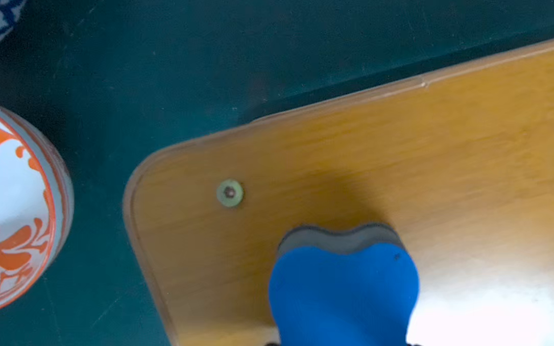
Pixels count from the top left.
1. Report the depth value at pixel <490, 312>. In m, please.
0.098
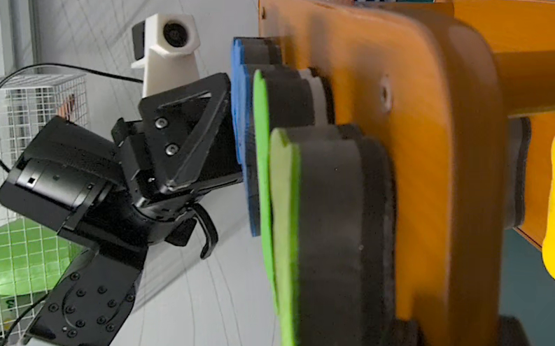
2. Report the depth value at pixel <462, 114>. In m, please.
0.068
